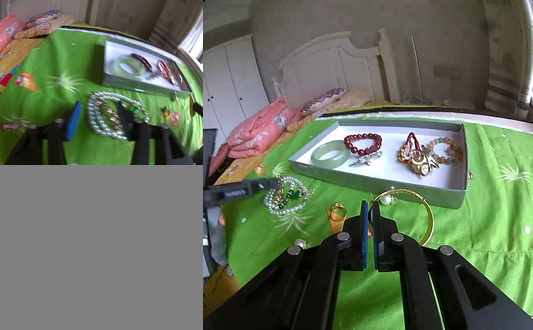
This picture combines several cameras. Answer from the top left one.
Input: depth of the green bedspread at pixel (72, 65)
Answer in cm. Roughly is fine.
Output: Around 19 cm.
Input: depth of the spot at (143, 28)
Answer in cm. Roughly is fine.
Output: Around 90 cm.
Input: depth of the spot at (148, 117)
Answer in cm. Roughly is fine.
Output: Around 15 cm.
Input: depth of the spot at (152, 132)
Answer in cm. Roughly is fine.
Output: Around 7 cm.
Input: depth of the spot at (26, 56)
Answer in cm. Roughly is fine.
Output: Around 18 cm.
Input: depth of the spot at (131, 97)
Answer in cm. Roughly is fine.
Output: Around 17 cm.
